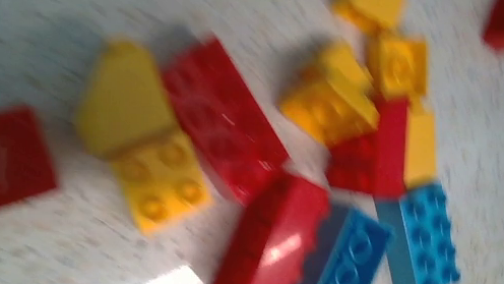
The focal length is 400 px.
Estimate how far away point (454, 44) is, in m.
0.232
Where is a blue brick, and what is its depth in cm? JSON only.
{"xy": [339, 270], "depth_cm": 19.0}
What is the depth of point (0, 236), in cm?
15.1
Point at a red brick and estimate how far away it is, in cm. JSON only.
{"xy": [268, 244], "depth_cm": 16.4}
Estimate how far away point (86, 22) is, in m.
0.154
